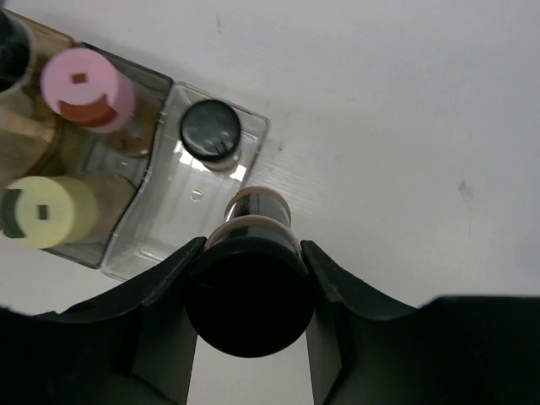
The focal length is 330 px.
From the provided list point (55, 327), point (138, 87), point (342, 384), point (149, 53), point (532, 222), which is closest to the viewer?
point (55, 327)

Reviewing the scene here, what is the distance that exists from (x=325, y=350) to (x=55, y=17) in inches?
14.72

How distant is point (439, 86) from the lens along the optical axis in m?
0.324

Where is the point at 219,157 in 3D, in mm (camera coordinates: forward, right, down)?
(217, -31, -33)

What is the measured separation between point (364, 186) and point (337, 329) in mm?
272

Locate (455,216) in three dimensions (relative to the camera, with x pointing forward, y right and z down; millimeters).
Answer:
(328, 189, 8)

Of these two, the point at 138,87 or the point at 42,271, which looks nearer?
the point at 138,87

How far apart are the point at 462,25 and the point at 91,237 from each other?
39.2 cm

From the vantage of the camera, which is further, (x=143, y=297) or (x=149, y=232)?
(x=149, y=232)

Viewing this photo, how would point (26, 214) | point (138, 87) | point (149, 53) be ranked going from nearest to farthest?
1. point (26, 214)
2. point (138, 87)
3. point (149, 53)

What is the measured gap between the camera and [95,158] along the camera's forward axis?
307 mm

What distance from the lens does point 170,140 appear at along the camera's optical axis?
1.023 feet

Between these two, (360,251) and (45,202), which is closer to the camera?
(45,202)

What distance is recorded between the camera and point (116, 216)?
0.873ft

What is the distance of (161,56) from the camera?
310mm

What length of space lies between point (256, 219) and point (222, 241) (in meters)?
0.023

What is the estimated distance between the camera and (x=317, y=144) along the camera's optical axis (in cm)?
32.0

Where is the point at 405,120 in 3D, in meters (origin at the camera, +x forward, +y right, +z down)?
(0.323, 0.137, -0.087)

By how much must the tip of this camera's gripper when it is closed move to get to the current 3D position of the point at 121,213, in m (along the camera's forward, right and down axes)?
(0.125, -0.115, -0.012)

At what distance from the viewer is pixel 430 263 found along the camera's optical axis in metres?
0.328

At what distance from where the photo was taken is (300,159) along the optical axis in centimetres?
31.9

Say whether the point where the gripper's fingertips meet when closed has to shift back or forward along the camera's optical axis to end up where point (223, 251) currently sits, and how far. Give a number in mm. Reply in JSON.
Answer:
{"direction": "back", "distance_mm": 46}

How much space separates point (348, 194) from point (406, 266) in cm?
9.3

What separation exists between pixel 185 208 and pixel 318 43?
205 mm

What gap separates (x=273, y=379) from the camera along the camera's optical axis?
323 mm

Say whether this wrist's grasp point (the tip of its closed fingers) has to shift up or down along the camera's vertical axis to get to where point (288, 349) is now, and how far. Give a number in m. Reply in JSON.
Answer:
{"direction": "down", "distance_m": 0.123}

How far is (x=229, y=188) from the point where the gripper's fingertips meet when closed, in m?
0.174
